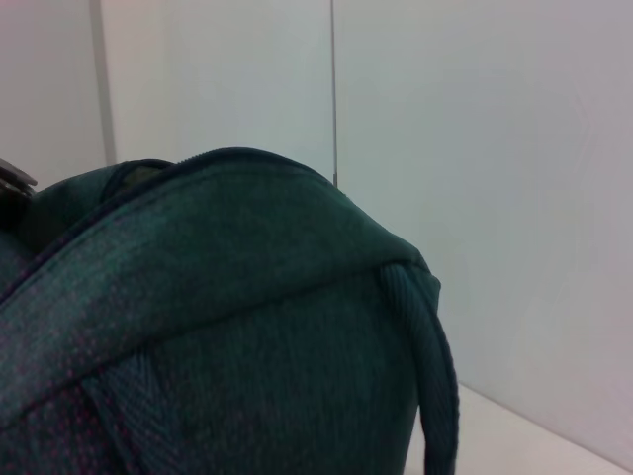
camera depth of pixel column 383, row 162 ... 47.3 centimeters
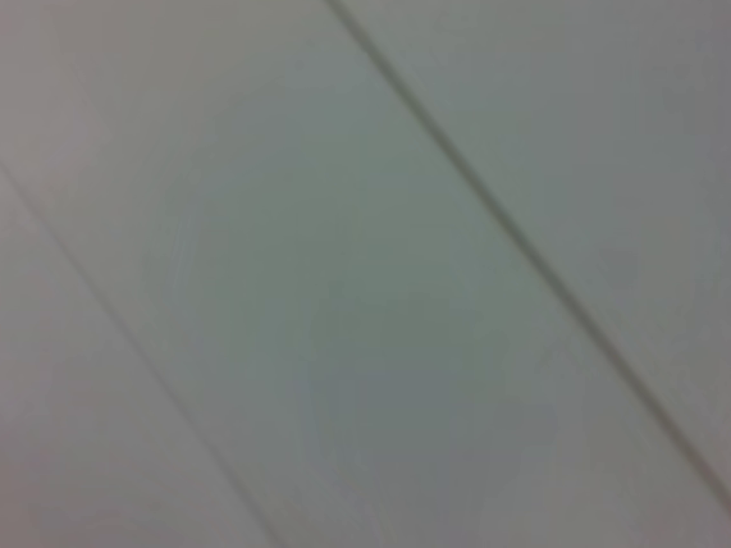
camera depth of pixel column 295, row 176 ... 49.1 centimeters
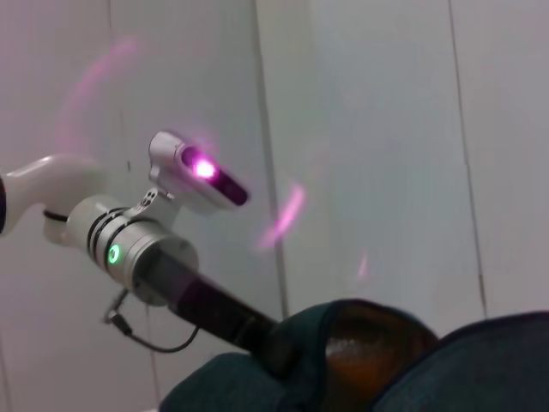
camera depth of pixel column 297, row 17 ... 105.8 centimeters
